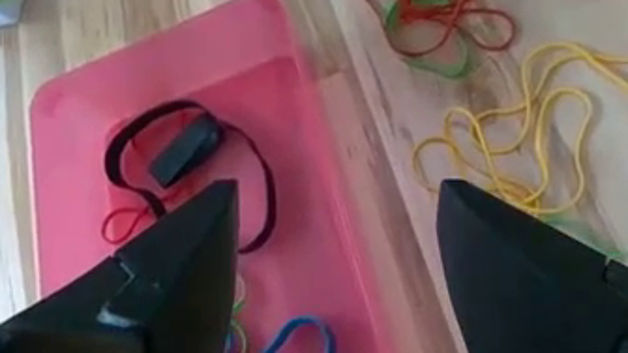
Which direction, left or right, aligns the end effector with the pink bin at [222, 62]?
Left

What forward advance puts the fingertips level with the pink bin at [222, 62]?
32.2 centimeters

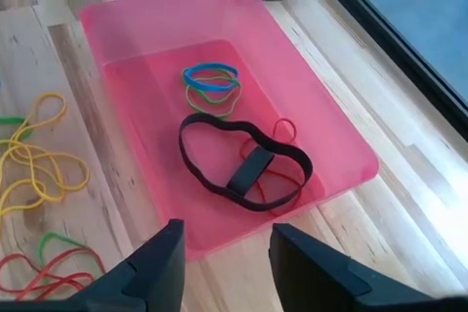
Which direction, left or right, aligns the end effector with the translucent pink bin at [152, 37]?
Left

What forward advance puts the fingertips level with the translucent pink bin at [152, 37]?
28.9 centimeters

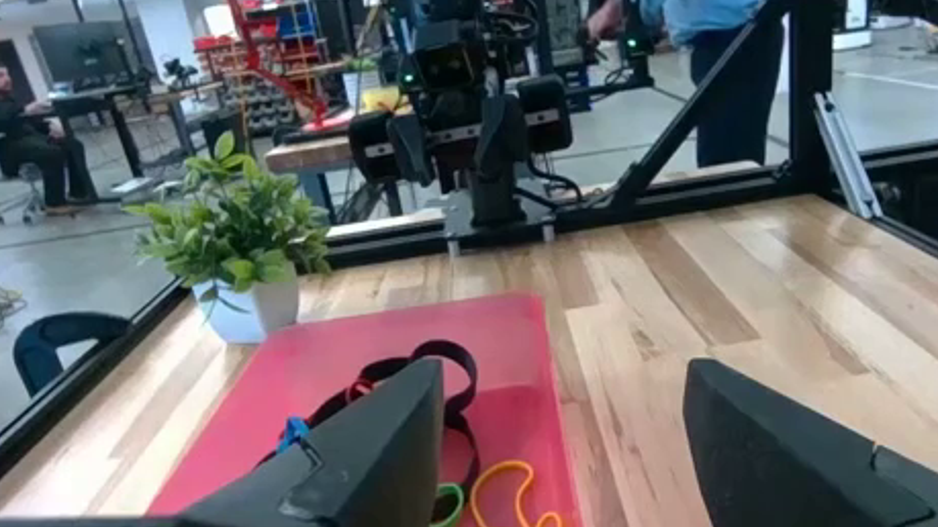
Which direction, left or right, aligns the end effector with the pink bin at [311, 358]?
Left

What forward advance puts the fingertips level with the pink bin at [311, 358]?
31.8 centimeters

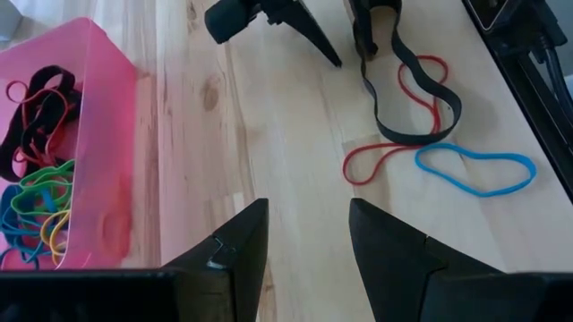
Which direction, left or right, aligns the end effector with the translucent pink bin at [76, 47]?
Left

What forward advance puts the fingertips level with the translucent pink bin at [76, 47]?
25.8 centimeters

